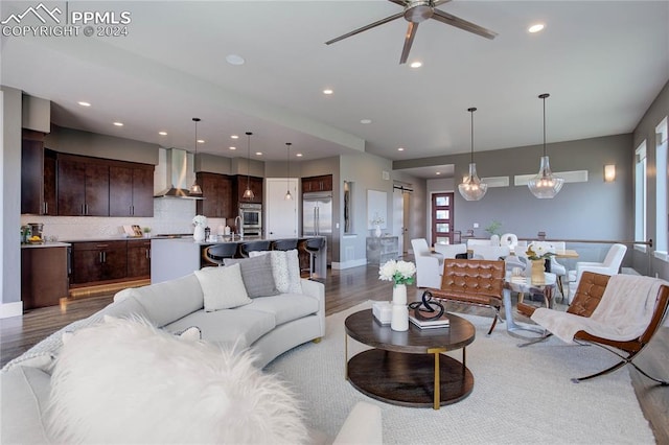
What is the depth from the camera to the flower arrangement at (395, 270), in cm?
249.0
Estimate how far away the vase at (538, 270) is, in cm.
354.1
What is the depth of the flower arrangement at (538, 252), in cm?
366.4
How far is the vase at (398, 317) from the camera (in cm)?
239.5
